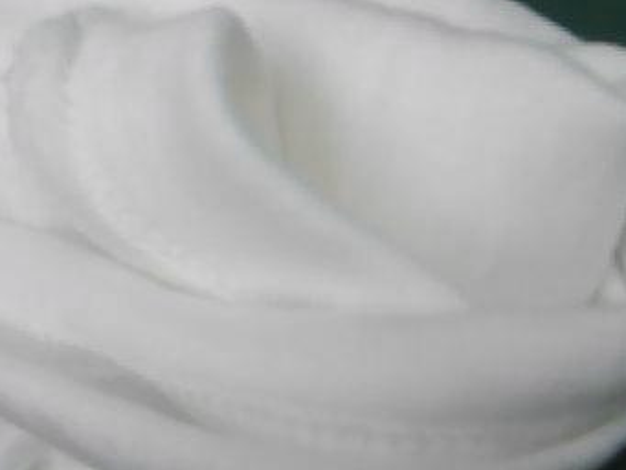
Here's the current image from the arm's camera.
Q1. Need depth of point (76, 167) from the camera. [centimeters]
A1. 11.4 centimeters from the camera.

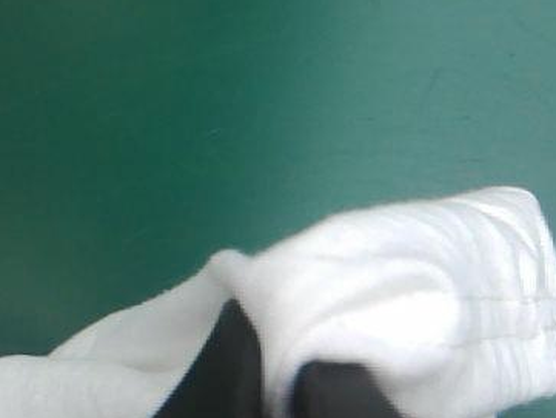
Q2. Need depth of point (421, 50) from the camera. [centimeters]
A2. 37.4 centimeters from the camera.

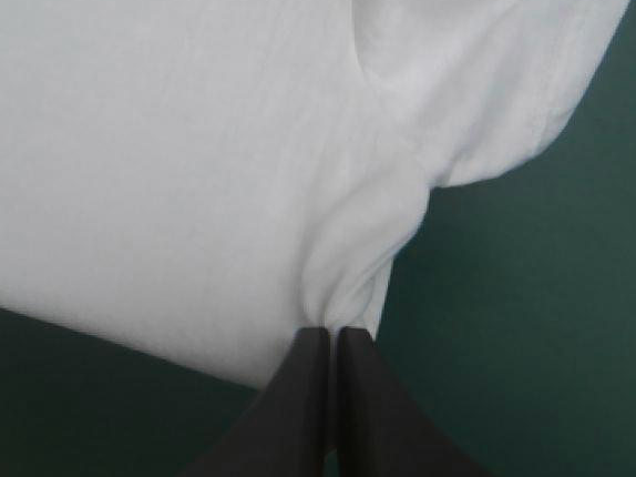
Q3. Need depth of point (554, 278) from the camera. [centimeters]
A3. 20.7 centimeters from the camera.

